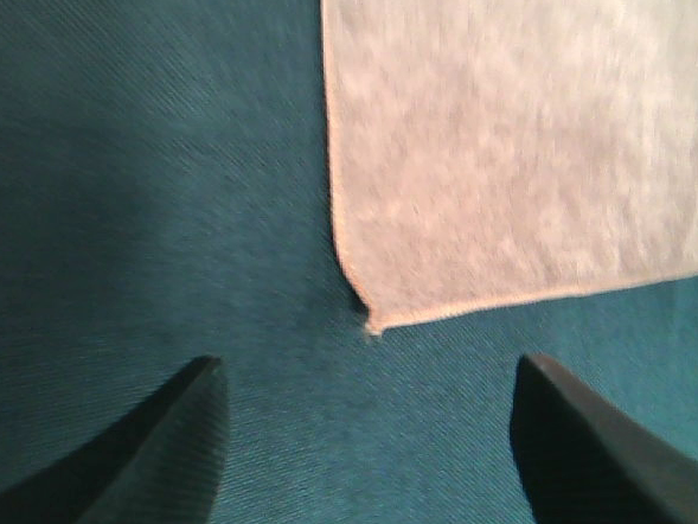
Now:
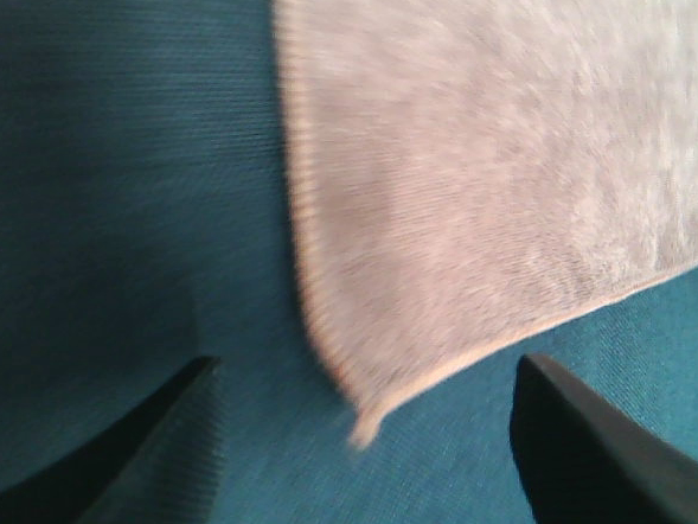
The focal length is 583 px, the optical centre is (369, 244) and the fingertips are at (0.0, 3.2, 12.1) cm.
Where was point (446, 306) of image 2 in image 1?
[438, 266]
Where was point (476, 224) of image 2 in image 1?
[461, 211]
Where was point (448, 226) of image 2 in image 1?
[439, 208]
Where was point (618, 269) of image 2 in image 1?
[582, 266]
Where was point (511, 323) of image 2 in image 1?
[491, 289]
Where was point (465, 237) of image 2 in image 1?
[452, 218]
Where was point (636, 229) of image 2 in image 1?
[599, 238]
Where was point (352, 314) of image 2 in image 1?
[368, 254]
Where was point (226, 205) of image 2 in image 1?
[278, 171]
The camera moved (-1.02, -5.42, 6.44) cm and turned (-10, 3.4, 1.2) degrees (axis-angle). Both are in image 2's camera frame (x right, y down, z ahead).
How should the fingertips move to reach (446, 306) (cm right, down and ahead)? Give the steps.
Same point in image 1: (438, 266)
Lens distortion: small
With the camera's turn undone = (438, 266) rotated by (10, -3.4, -1.2) degrees = (403, 163)
Shift in y = 163 - 306 = -143 px
Pixels from centre = 163 - 244 = -81 px
Depth = (focal length · move down - pixels from centre · move ahead) / shift = (583 · (-5.42) - (-81) · 6.44) / (-143) = (-3159.86 - (-521.64)) / (-143) = -2638.22 / (-143) = 18.4 cm
Right of the camera = (x - centre x) · depth / focal length = (446 - 369) · 18.4 / 583 = 2.4 cm
Down from the camera = (y - centre y) · depth / focal length = (306 - 244) · 18.4 / 583 = 2.0 cm
From the fingertips = (right, down, depth) - fingertips = (2.4, 2.0, 18.4) - (0.0, 3.2, 12.1) = (2.4, -1.2, 6.3) cm
Between the fingers? no
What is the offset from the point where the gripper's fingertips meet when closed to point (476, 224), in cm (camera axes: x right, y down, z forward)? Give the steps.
Same point in image 1: (461, 211)
Lens distortion: small
With the camera's turn undone = (461, 211) rotated by (10, -3.4, -1.2) degrees = (426, 106)
Shift in y = 106 - 224 = -118 px
Pixels from centre = 106 - 244 = -138 px
Depth = (focal length · move down - pixels from centre · move ahead) / shift = (583 · (-5.42) - (-138) · 6.44) / (-118) = (-3159.86 - (-888.72)) / (-118) = -2271.14 / (-118) = 19.2 cm
Right of the camera = (x - centre x) · depth / focal length = (476 - 369) · 19.2 / 583 = 3.5 cm
Down from the camera = (y - centre y) · depth / focal length = (224 - 244) · 19.2 / 583 = -0.7 cm
From the fingertips = (right, down, depth) - fingertips = (3.5, -0.7, 19.2) - (0.0, 3.2, 12.1) = (3.5, -3.9, 7.1) cm
Between the fingers? no
